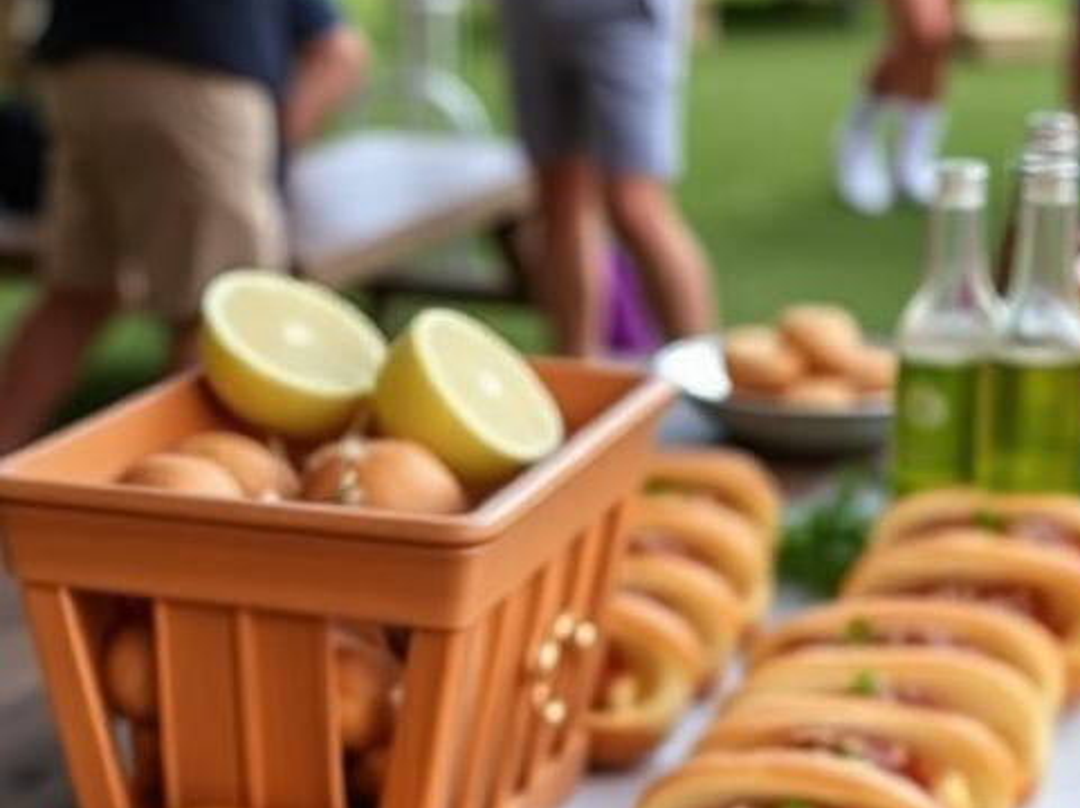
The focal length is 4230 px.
- How much distance separates the camera from the white bowl at column 769, row 411? (Unit: centimeters) Format: JSON
- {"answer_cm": 230}
- How distant is the white bowl at column 769, row 411 from the spot at pixel column 989, row 313? (Unit: centimeters) Format: JSON
- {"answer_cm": 23}
- Where along the depth axis is the spot at pixel column 259, row 723, counting from the camera? (Unit: centimeters) Format: JSON
- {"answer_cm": 167}
- What depth does the camera see the spot at pixel column 1040, row 333 at? (Unit: centimeters) Format: JSON
- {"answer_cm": 209}
- How far is the spot at pixel column 1040, row 333 located from the spot at pixel column 1029, row 454? (Unit: centimeters) Format: JSON
- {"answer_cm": 6}
